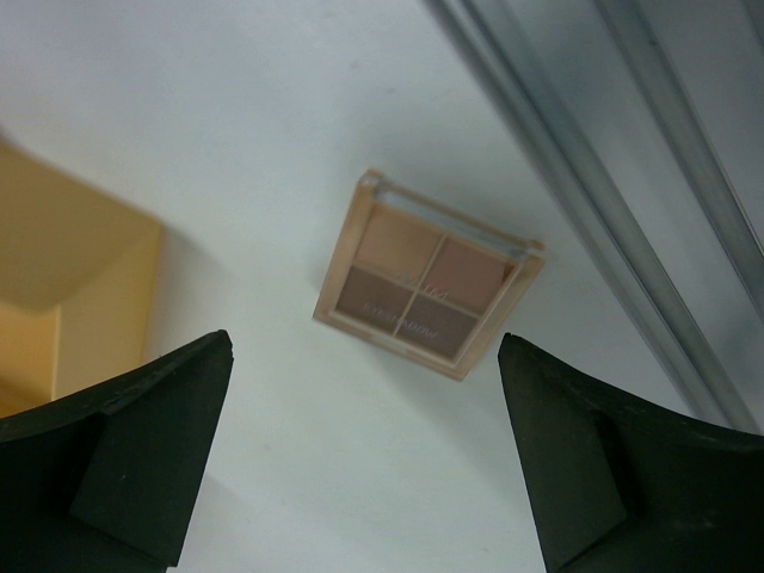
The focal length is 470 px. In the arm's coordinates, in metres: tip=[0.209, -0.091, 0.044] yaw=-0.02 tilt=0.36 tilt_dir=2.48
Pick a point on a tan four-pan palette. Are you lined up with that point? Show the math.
Tan four-pan palette: pixel (429, 275)
Spot straight below the gripper: (395, 279)
Gap right in the image ≈ 0.013 m
Gap up in the image ≈ 0.004 m
Image right, in the arm's axes = (cos(yaw), sin(yaw)) = (cos(-0.02), sin(-0.02)) = (1.000, -0.020)
Image up, in the arm's axes = (-sin(yaw), cos(yaw)) = (0.020, 1.000)
Move = gap right * image right + gap up * image up = 0.013 * (1.000, -0.020) + 0.004 * (0.020, 1.000) = (0.013, 0.004) m
New position = tip + move = (0.209, -0.091) + (0.013, 0.004) = (0.222, -0.087) m
Length of the move = sqrt(0.013^2 + 0.004^2) = 0.014 m
Lined up (within 0.02 m)? 0.014 < 0.02, so yes
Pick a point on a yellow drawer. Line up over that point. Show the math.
Yellow drawer: pixel (72, 287)
Spot straight below the gripper: (395, 279)
Gap right in the image ≈ -0.100 m
Gap up in the image ≈ 0.010 m
Image right, in the arm's axes = (cos(yaw), sin(yaw)) = (cos(-0.02), sin(-0.02)) = (1.000, -0.020)
Image up, in the arm's axes = (-sin(yaw), cos(yaw)) = (0.020, 1.000)
Move = gap right * image right + gap up * image up = -0.100 * (1.000, -0.020) + 0.010 * (0.020, 1.000) = (-0.100, 0.012) m
New position = tip + move = (0.209, -0.091) + (-0.100, 0.012) = (0.109, -0.079) m
Length of the move = sqrt((-0.100)^2 + 0.012^2) = 0.101 m
Lined up before the move (within 0.02 m)? 0.101 >= 0.02, so no
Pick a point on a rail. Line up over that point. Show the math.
Rail: pixel (598, 179)
Spot straight below the gripper: (395, 279)
Gap right in the image ≈ 0.063 m
Gap up in the image ≈ 0.042 m
Image right, in the arm's axes = (cos(yaw), sin(yaw)) = (cos(-0.02), sin(-0.02)) = (1.000, -0.020)
Image up, in the arm's axes = (-sin(yaw), cos(yaw)) = (0.020, 1.000)
Move = gap right * image right + gap up * image up = 0.063 * (1.000, -0.020) + 0.042 * (0.020, 1.000) = (0.064, 0.041) m
New position = tip + move = (0.209, -0.091) + (0.064, 0.041) = (0.273, -0.050) m
Length of the move = sqrt(0.064^2 + 0.041^2) = 0.076 m
Lined up before the move (within 0.02 m)? 0.076 >= 0.02, so no
